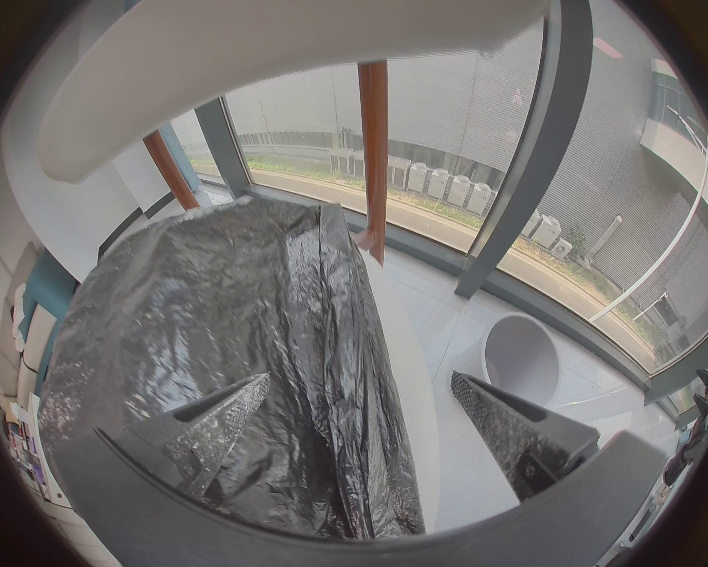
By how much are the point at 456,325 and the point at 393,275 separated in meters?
0.29

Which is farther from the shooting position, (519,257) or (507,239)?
(519,257)

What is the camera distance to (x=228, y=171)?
3.192 feet

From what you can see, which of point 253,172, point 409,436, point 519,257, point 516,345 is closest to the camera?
point 409,436

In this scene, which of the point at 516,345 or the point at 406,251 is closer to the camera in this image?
the point at 516,345

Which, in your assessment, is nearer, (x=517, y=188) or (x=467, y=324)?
(x=517, y=188)

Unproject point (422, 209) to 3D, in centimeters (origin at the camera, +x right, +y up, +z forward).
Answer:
(25.7, 27.7, 66.9)

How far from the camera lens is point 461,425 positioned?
0.41 metres

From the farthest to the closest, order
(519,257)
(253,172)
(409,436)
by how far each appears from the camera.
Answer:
(253,172) > (519,257) > (409,436)

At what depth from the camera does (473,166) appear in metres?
0.45

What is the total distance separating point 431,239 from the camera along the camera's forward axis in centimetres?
73.4

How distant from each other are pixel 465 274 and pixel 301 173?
34.00 inches

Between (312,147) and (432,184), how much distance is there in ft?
1.72

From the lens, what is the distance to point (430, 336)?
0.57 m

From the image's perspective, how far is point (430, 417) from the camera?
123 millimetres

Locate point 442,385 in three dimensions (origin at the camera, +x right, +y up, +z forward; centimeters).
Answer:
(25.6, -29.5, 48.3)

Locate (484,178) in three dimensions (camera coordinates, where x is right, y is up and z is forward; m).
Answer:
(0.388, 0.310, 0.454)

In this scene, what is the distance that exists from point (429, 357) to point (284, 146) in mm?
1072

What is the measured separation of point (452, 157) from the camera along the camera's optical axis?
1.523 ft

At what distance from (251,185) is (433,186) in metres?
1.17

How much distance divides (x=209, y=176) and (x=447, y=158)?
187.8 centimetres

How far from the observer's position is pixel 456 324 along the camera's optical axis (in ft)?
1.92

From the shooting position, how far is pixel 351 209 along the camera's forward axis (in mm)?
868
